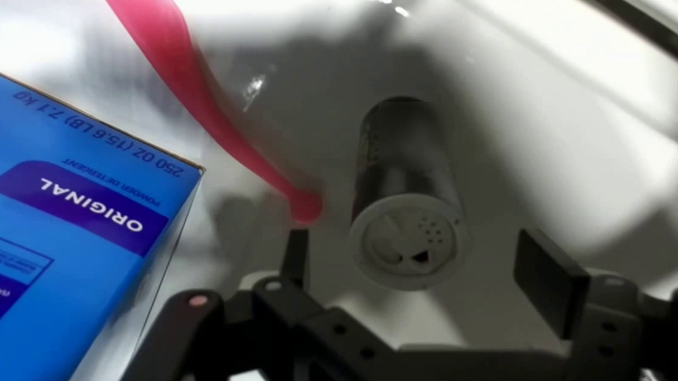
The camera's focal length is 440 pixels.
### How far does the pink-red strip at (162, 35) lie from the point of view of this shot in inches? Return JSON.
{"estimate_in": 7.9}

### What's the distance from my viewpoint to the spot at pixel (172, 333) in inches? Return JSON.
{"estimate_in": 3.8}

### Taking depth into account, what's the distance between the spot at pixel (25, 67) and the black container at (406, 150) in inches? Return JSON.
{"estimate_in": 7.6}

### Does the black container at (406, 150) sit beyond the 20 in mark from the camera? Return JSON.
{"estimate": false}

### Can you tell how far the spot at pixel (178, 201) is from the camera in inches? Return JSON.
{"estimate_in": 8.4}

### Estimate how far the spot at pixel (551, 202) lies from the pink-red strip at (162, 35) in the physical scene. Report lengths in inches. Return JSON.
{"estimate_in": 8.5}

